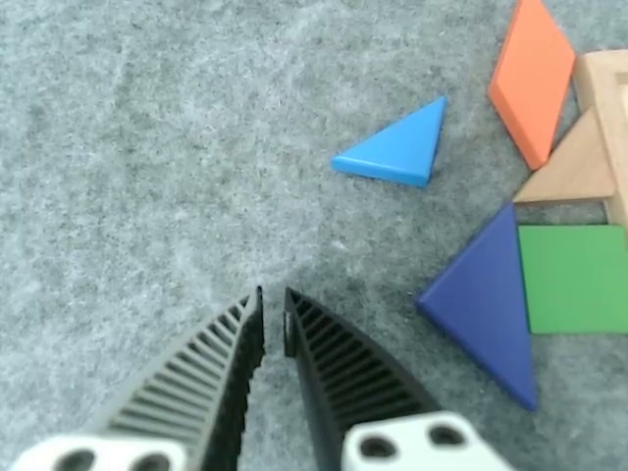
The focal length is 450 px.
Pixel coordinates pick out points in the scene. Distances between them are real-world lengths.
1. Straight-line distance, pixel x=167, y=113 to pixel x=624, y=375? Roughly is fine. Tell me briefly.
~185 millimeters
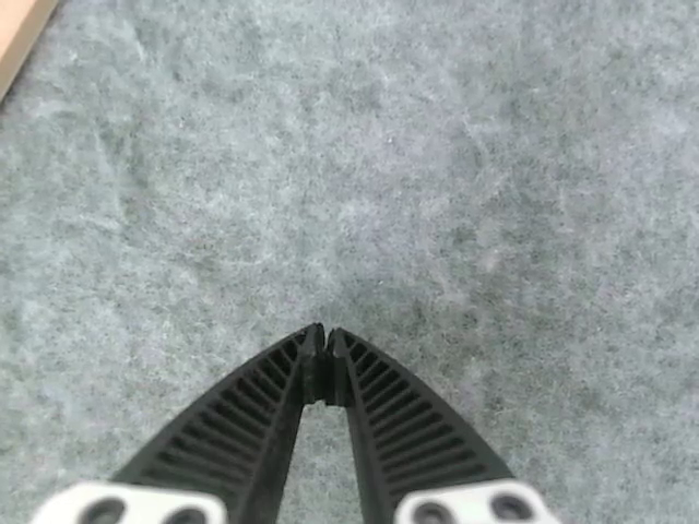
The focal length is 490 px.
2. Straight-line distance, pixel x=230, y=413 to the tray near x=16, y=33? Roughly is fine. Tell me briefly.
~130 millimeters
